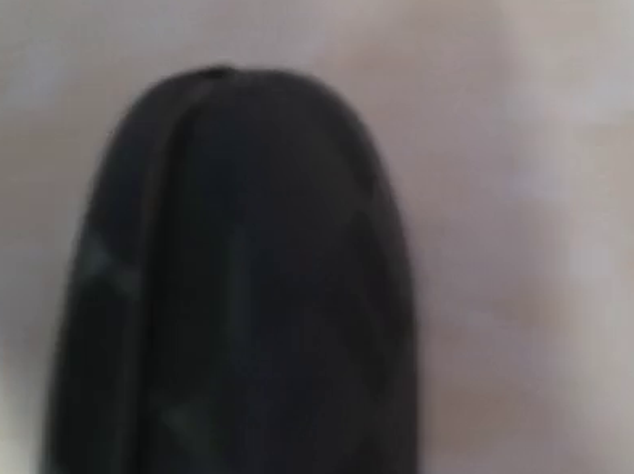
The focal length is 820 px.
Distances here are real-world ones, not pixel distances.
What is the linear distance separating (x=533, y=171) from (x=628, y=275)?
2.5cm

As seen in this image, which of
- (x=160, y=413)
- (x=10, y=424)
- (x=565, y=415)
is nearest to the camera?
(x=160, y=413)

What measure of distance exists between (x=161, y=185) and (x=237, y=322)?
0.85 inches

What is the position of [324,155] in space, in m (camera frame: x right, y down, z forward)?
(0.001, -0.011, 0.110)

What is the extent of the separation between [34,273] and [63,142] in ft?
0.09

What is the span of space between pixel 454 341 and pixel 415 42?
56mm

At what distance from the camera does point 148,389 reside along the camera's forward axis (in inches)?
3.60

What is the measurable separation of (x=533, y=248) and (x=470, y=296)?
0.045ft

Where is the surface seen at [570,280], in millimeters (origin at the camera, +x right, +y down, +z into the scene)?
(43, 7, 135)

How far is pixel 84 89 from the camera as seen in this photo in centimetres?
16.7

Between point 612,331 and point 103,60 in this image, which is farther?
point 103,60

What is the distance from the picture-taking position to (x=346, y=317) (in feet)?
0.34

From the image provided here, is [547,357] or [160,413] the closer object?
[160,413]

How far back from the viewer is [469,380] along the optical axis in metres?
0.14

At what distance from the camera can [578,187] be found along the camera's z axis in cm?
13.8

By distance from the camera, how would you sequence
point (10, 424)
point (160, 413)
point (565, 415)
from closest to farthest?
point (160, 413) → point (565, 415) → point (10, 424)

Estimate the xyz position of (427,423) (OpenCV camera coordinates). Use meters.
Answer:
(0.018, 0.031, 0.135)

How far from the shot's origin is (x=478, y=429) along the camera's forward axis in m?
0.13

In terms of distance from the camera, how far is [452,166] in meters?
0.14

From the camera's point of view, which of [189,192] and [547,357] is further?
[547,357]

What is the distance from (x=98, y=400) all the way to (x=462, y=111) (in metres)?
0.09

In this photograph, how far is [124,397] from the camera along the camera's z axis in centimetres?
9.2

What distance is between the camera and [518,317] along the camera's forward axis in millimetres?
136
